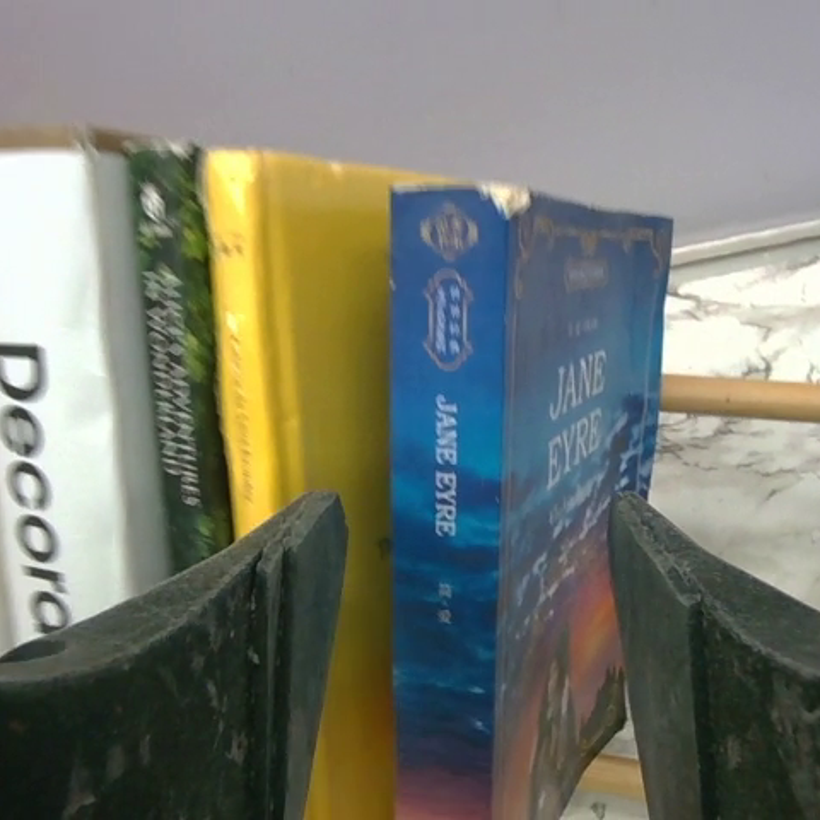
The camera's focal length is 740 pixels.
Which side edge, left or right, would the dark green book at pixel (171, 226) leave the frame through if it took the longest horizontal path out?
right
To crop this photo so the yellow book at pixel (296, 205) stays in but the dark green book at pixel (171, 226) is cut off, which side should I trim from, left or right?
left
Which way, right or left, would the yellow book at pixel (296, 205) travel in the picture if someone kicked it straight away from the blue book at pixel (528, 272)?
left
